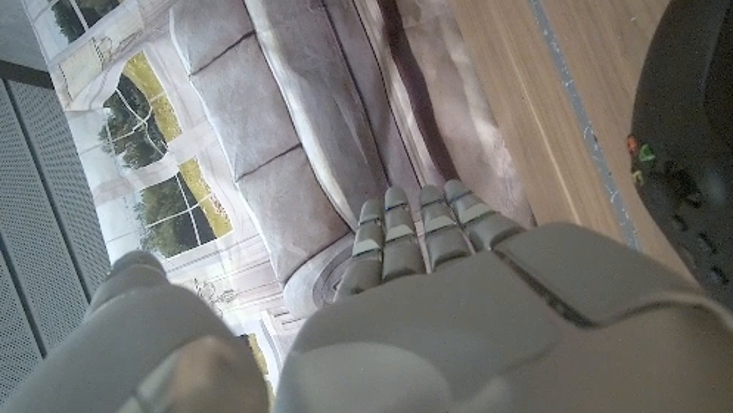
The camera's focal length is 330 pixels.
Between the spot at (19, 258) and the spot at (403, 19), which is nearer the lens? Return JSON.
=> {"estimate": "spot at (403, 19)"}
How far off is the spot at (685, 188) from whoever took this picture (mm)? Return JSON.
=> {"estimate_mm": 125}
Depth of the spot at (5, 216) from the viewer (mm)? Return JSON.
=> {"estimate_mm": 1216}
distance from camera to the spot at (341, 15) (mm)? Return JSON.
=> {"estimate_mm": 543}
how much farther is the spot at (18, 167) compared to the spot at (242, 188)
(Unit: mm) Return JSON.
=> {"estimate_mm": 696}
